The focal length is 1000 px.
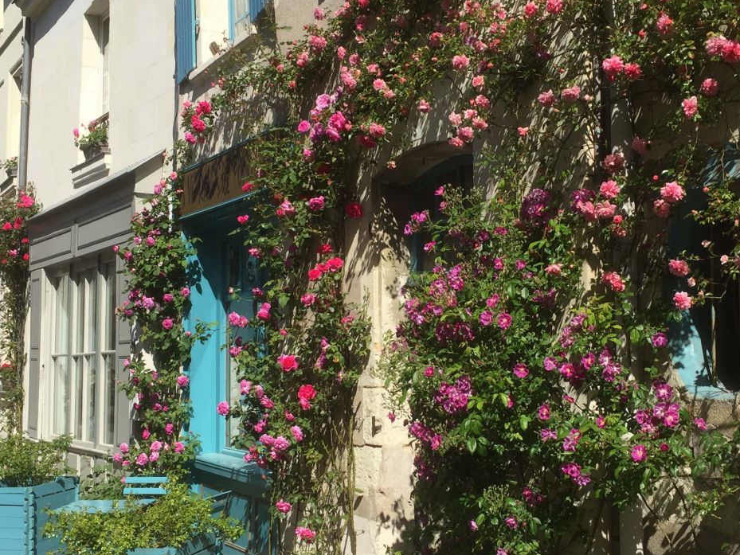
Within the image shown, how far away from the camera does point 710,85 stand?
10.9ft

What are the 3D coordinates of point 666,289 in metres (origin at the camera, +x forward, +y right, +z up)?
(3.74, 1.13, -0.05)

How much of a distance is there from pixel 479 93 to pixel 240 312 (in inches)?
136

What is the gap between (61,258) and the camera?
1013 cm

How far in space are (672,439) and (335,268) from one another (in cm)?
263

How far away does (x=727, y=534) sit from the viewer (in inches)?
133

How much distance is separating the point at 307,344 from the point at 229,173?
1.61 m

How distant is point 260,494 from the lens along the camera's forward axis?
21.6ft

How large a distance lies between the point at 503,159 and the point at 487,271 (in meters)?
0.57

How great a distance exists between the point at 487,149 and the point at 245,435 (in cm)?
282

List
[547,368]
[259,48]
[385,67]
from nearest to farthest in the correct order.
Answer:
[547,368], [385,67], [259,48]

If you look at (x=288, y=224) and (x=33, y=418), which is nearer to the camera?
(x=288, y=224)

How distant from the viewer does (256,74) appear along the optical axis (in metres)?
6.55

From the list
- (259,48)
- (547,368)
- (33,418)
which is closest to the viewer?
(547,368)

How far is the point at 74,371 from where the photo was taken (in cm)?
1011

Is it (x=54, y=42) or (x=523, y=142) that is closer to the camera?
(x=523, y=142)

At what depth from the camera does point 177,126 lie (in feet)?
26.3

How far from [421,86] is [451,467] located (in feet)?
6.22

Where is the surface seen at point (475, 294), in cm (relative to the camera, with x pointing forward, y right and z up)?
(403, 43, -7)

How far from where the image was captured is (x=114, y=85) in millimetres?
9520

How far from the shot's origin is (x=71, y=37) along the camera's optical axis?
10620 millimetres

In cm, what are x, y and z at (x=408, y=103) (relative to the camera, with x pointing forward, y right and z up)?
(510, 20, 89)
